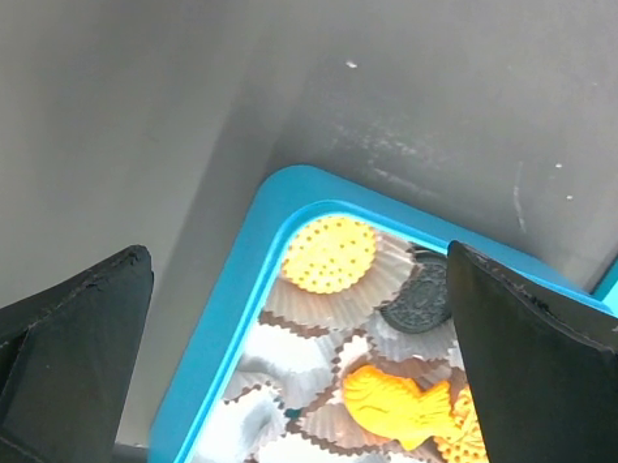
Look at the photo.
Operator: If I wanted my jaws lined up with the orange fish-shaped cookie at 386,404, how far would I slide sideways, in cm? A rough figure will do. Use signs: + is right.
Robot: 5
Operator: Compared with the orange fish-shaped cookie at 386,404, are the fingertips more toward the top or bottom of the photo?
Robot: Top.
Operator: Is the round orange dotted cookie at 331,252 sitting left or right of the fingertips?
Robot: right
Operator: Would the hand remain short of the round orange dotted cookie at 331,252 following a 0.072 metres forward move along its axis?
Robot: No.
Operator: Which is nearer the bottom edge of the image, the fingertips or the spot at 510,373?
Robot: The spot at 510,373.
